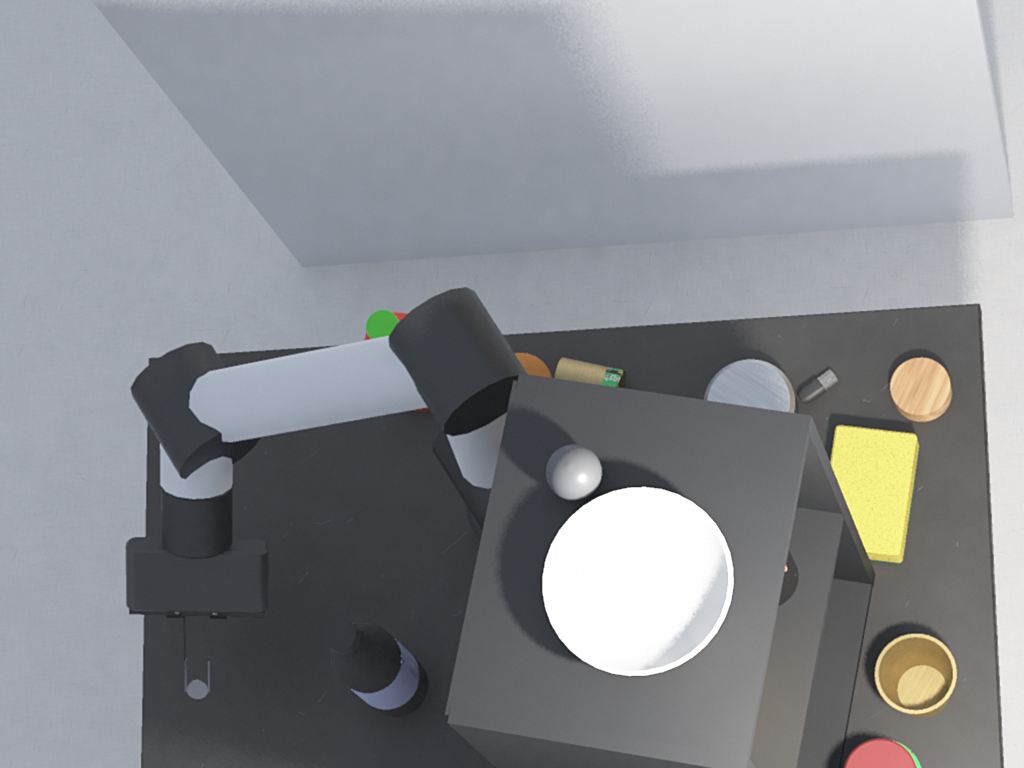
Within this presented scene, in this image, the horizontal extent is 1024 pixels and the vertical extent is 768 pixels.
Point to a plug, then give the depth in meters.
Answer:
(816, 387), 3.342 meters

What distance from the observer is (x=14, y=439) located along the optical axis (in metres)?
4.198

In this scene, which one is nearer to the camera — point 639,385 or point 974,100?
point 639,385

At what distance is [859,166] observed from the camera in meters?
3.878

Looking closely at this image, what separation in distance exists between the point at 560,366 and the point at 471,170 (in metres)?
0.555

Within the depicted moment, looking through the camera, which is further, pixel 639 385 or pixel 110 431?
pixel 110 431

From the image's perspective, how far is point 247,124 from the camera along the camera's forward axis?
3.735 meters

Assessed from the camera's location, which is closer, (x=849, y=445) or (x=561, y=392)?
(x=561, y=392)

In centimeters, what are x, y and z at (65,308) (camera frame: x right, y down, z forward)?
(-52.2, -8.8, 423.1)

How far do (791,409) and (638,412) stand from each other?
53.4cm

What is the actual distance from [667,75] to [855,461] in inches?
20.60

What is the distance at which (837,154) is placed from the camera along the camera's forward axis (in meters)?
3.841

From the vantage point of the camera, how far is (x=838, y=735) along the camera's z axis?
10.657 feet

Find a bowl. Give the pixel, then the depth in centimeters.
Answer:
[637, 581], 276.8 centimeters

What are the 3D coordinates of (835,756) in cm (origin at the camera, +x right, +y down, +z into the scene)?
(29.0, 33.4, 324.4)

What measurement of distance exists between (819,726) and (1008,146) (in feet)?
3.405

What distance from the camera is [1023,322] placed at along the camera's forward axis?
4.011 m

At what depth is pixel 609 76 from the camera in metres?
3.614

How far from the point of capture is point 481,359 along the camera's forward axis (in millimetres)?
2913
